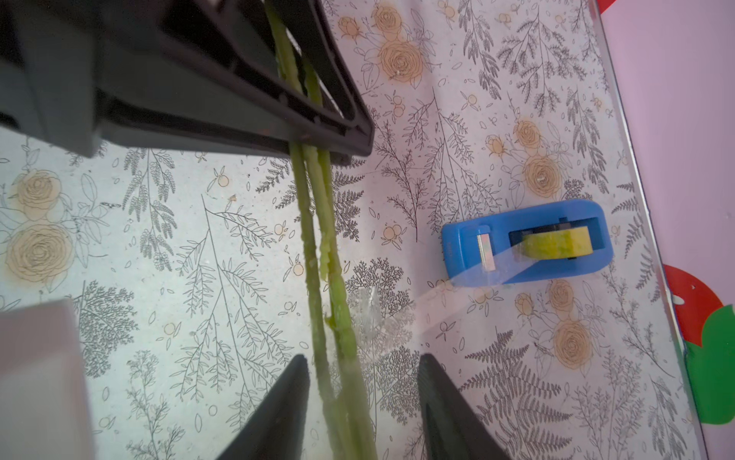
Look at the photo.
Which way should the blue tape dispenser slide to get closer to the centre of the photo, right or left?
[A] right
[B] left
[B]
Would turning the camera left swing it away from or toward the yellowish roll?
[A] away from
[B] toward
[A]
To remove the yellowish roll from the shot by discarding one half, left or right, which half goes?
[A] left
[B] right
[B]
Seen from the camera, would moving leftward make the gripper's sideways miss of the blue tape dispenser worse?
[A] no
[B] yes
[B]
